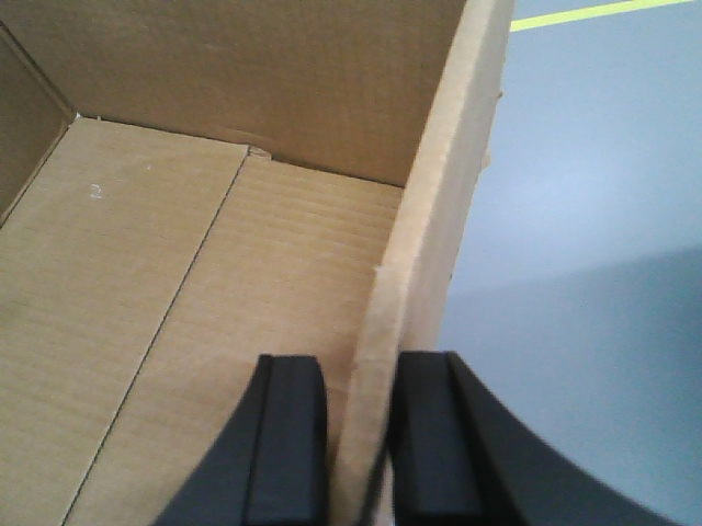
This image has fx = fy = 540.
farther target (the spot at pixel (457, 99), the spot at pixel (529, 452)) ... the spot at pixel (457, 99)
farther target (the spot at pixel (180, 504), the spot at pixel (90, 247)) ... the spot at pixel (90, 247)
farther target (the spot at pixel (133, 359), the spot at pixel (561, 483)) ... the spot at pixel (133, 359)
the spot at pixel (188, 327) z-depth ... 0.307 m
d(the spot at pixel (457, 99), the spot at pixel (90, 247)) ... 0.298 m
